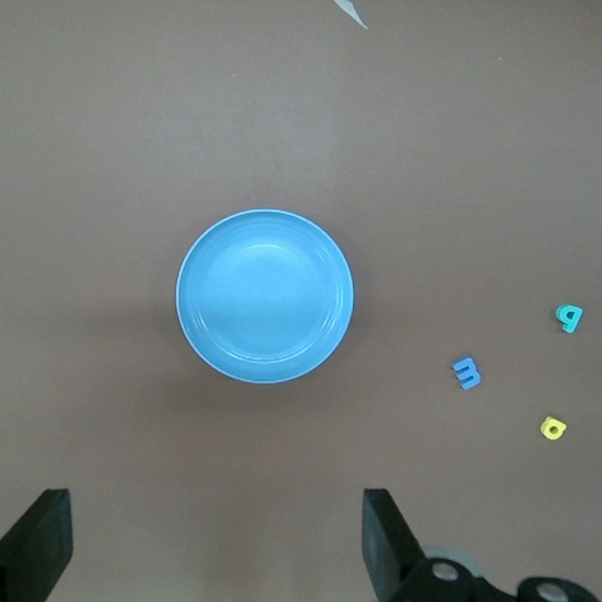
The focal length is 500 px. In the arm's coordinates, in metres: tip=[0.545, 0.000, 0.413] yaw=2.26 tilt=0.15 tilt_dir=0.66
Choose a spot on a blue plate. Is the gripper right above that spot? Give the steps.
Blue plate: pixel (263, 280)
Where the gripper would land: (241, 282)
Error right in the picture ≈ 0.026 m
Error up in the picture ≈ 0.002 m
Picture right, in the arm's axes = (cos(yaw), sin(yaw)) = (cos(2.26), sin(2.26)) = (-0.636, 0.772)
Picture up, in the arm's axes = (-sin(yaw), cos(yaw)) = (-0.772, -0.636)
Move = error right × picture right + error up × picture up = 0.026 × (-0.636, 0.772) + 0.002 × (-0.772, -0.636) = (-0.018, 0.019) m
Goal = tip + move = (0.545, 0.000) + (-0.018, 0.019) = (0.527, 0.019) m
Distance to move = √((-0.018)² + 0.019²) = 0.026 m
Lined up (within 0.02 m)? 0.026 ≥ 0.02, so no
